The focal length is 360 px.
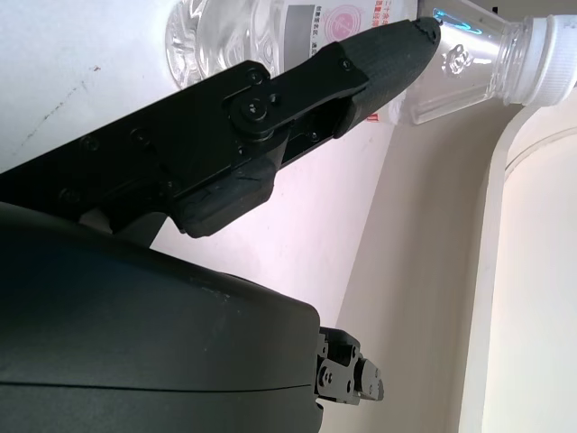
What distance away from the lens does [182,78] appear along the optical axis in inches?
7.29

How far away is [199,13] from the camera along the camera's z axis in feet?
0.573
